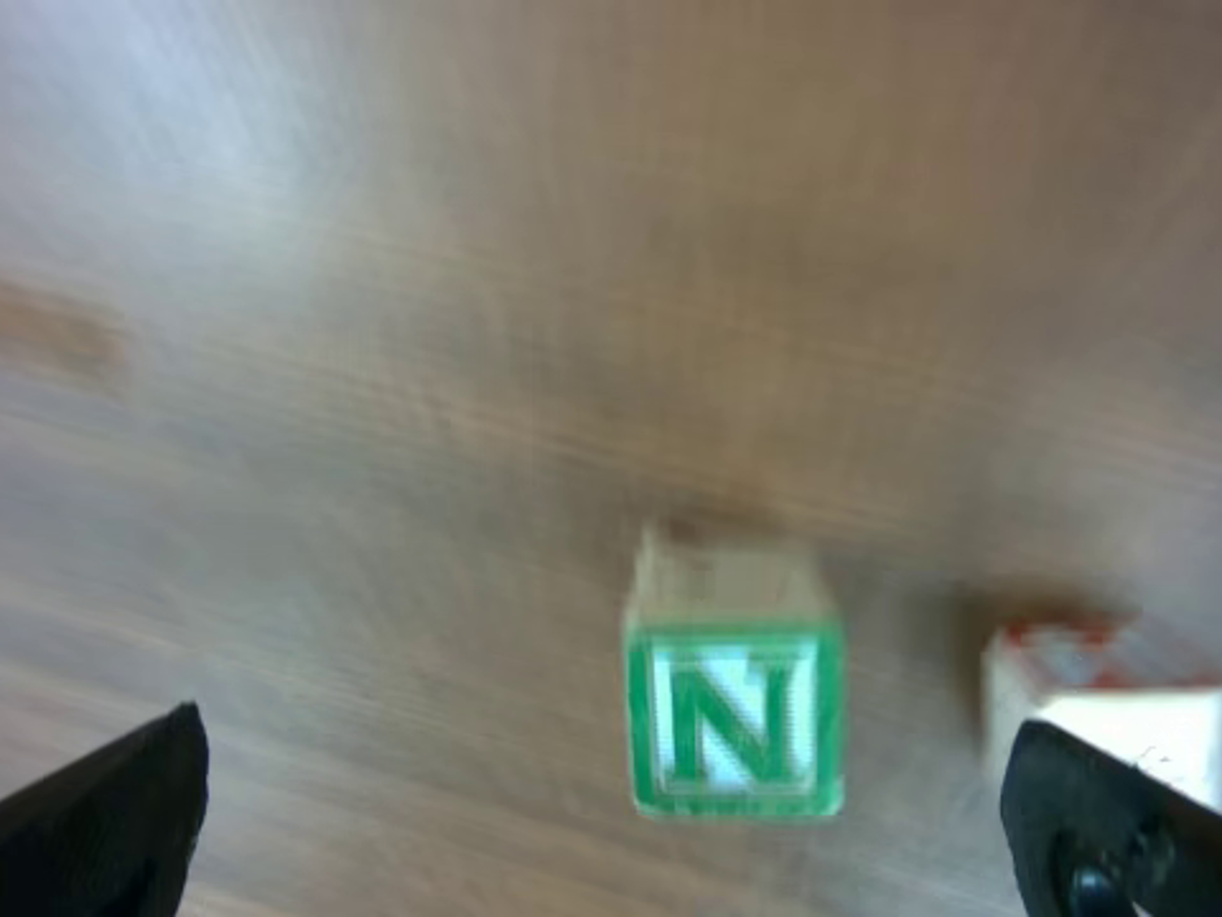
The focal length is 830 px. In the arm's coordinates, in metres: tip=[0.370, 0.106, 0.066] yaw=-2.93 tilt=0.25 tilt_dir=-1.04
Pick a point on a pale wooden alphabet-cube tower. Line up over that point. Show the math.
Pale wooden alphabet-cube tower: at (734, 640)
Where the gripper would land: (617, 679)
Error right in the picture ≈ 0.016 m
Error up in the picture ≈ 0.007 m
Picture right, in the arm's axes = (cos(yaw), sin(yaw)) = (cos(-2.93), sin(-2.93)) = (-0.978, -0.210)
Picture up, in the arm's axes = (-sin(yaw), cos(yaw)) = (0.210, -0.978)
Move = error right × picture right + error up × picture up = 0.016 × (-0.978, -0.210) + 0.007 × (0.210, -0.978) = (-0.014, -0.010) m
New position = tip + move = (0.370, 0.106) + (-0.014, -0.010) = (0.356, 0.096) m
Length of the move = √((-0.014)² + (-0.010)²) = 0.017 m
Lined up before moving (within 0.02 m)? 0.017 < 0.02, so yes
